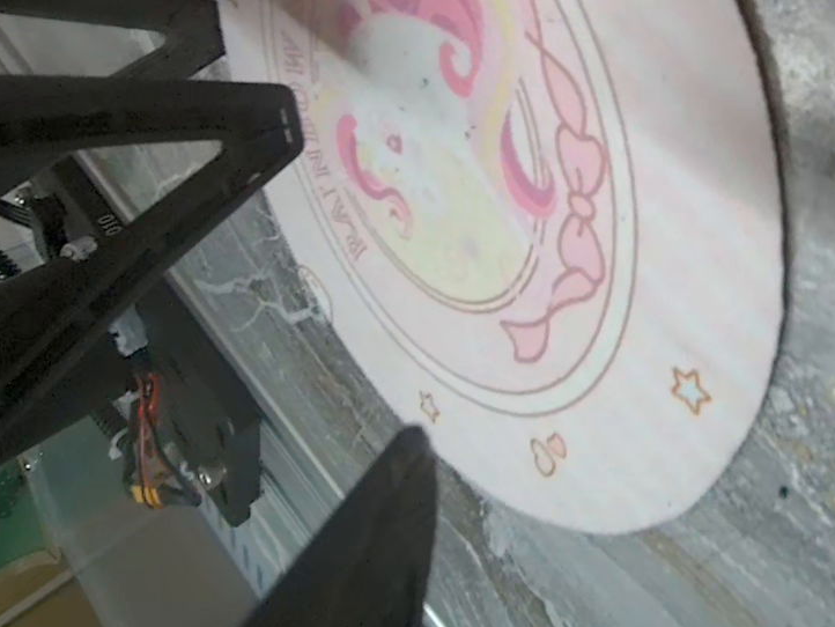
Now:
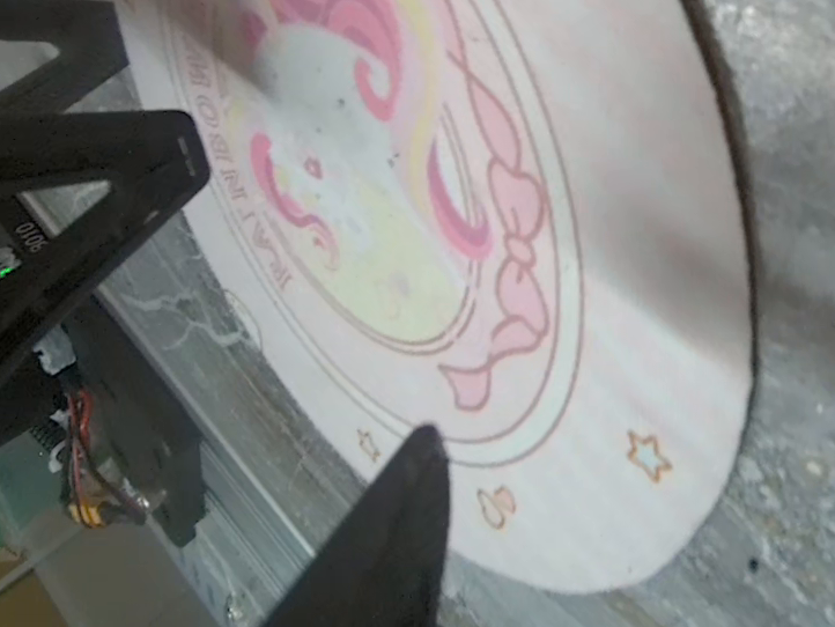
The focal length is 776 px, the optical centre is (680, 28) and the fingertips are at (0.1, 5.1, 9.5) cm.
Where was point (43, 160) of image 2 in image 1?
[171, 116]
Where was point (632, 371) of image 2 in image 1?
[678, 311]
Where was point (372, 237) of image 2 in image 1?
[446, 204]
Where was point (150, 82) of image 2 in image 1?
[247, 69]
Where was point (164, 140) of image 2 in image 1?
[269, 109]
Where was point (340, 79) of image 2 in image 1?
[426, 60]
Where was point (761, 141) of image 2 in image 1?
[795, 100]
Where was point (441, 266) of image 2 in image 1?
[508, 227]
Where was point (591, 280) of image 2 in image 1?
[644, 229]
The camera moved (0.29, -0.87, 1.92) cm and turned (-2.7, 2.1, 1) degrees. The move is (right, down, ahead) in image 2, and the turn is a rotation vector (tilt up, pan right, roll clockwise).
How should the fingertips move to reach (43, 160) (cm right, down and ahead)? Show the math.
In image 1: (171, 116)
Lens distortion: small
With the camera's turn undone = (171, 116) rotated by (2.7, -2.1, -1) degrees = (133, 90)
Disparity in x = 133 − 43 = 90 px
Pixels from centre = 133 − 680 = -547 px
Depth = (focal length × move right − pixels from centre × move ahead) ÷ disparity = (776 × 0.29 − (-547) × 1.92) ÷ 90 = (225.04 − (-1050.24)) ÷ 90 = 1275.28 ÷ 90 = 14.2 cm
Right of the camera = (x − centre x) × depth ÷ focal length = (43 − 680) × 14.2 ÷ 776 = -11.7 cm
Down from the camera = (y − centre y) × depth ÷ focal length = (160 − 28) × 14.2 ÷ 776 = 2.4 cm
From the fingertips = (right, down, depth) − fingertips = (-11.7, 2.4, 14.2) − (0.1, 5.1, 9.5) = (-11.8, -2.7, 4.7) cm
Would the fingertips close on that exact spot? no
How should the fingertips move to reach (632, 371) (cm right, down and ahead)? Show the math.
In image 1: (678, 311)
Lens distortion: small
With the camera's turn undone = (678, 311) rotated by (2.7, -2.1, -1) degrees = (654, 271)
Disparity in y = 271 − 371 = -100 px
Pixels from centre = 271 − 28 = 243 px
Depth = (focal length × move down − pixels from centre × move ahead) ÷ disparity = (776 × (-0.87) − 243 × 1.92) ÷ (-100) = (-675.12 − 466.56) ÷ (-100) = -1141.68 ÷ (-100) = 11.4 cm
Right of the camera ≈ -0.7 cm
Down from the camera ≈ 4.7 cm
From the fingertips = (right, down, depth) − fingertips = (-0.7, 4.7, 11.4) − (0.1, 5.1, 9.5) = (-0.8, -0.4, 1.9) cm
Would the fingertips close on that exact spot? no
